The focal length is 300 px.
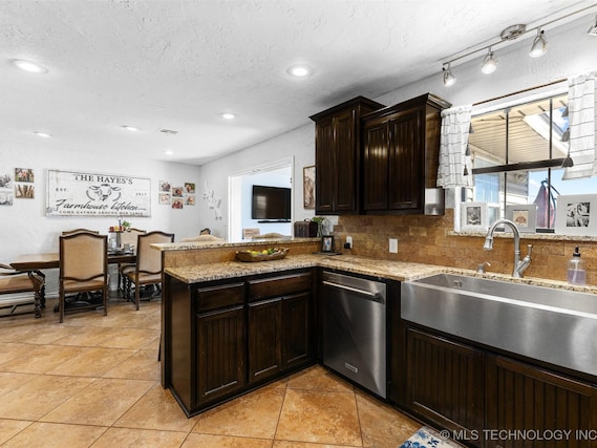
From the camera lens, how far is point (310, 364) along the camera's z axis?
2.51 meters

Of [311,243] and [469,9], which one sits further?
[311,243]

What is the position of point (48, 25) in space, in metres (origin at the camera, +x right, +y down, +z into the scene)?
(-1.49, -1.18, 1.77)

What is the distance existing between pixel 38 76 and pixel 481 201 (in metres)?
3.63

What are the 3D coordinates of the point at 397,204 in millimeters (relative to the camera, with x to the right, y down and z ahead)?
(766, -155, 2337)

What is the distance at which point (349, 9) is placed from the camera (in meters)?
1.68

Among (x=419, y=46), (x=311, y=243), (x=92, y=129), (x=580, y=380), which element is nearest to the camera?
(x=580, y=380)

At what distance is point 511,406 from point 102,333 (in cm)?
366

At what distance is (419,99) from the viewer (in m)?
2.20

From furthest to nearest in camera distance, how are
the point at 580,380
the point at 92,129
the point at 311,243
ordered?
1. the point at 92,129
2. the point at 311,243
3. the point at 580,380

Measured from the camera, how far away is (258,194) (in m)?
5.98

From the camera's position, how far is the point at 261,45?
2.01 meters

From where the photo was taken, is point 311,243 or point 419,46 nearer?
point 419,46

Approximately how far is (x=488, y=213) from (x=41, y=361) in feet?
12.8

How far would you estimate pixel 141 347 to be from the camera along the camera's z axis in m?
2.89

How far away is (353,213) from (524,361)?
4.99ft

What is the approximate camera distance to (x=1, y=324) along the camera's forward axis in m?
3.44

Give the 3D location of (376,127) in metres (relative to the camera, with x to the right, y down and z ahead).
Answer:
(0.64, -0.80, 2.48)

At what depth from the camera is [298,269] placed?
239 centimetres

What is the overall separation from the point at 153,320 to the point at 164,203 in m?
2.72

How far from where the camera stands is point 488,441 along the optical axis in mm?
1530

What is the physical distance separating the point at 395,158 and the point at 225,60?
1478 millimetres

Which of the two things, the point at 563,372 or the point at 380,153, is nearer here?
the point at 563,372
